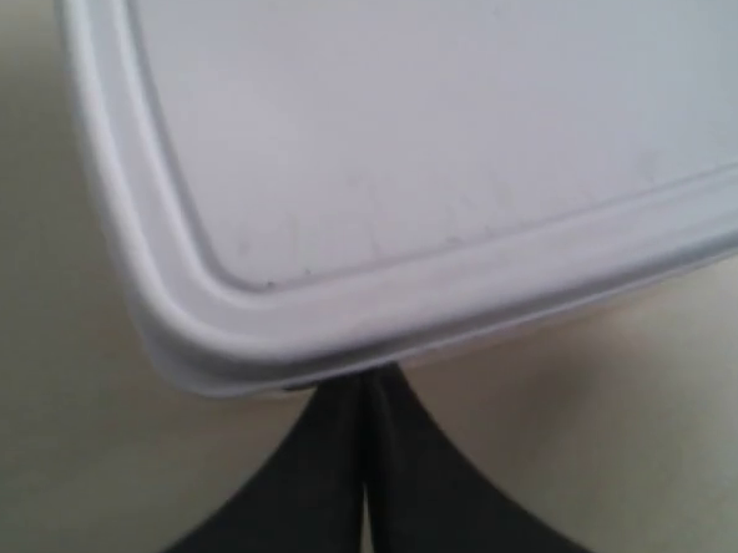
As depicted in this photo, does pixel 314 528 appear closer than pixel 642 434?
Yes

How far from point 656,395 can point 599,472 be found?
0.095 feet

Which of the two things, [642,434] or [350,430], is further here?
[642,434]

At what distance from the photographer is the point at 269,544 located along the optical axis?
63 millimetres

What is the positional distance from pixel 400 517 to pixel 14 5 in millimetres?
214

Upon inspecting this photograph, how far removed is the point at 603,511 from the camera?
16.5 centimetres

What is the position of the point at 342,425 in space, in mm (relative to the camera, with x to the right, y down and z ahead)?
(-4, 22, 92)

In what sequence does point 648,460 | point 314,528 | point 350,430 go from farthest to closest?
point 648,460, point 350,430, point 314,528

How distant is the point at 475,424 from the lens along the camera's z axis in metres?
0.169

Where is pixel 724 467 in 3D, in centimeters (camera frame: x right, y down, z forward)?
(9.6, 5.1, 17.2)

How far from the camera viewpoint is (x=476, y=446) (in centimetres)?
16.7

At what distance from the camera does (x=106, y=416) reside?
15.9 cm

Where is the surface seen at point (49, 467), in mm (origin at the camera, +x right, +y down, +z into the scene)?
(-78, 47, 153)

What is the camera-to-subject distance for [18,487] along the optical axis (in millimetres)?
151

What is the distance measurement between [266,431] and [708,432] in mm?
121

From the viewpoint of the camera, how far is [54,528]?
0.488 feet

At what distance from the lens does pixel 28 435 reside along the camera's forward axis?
15.5cm

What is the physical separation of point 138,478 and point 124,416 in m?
0.016

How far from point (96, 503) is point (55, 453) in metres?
0.016

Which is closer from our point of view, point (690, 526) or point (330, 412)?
point (330, 412)

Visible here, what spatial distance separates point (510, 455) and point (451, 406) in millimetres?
19

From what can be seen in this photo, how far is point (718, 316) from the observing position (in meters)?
0.188

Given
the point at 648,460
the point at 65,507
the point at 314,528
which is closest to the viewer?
the point at 314,528
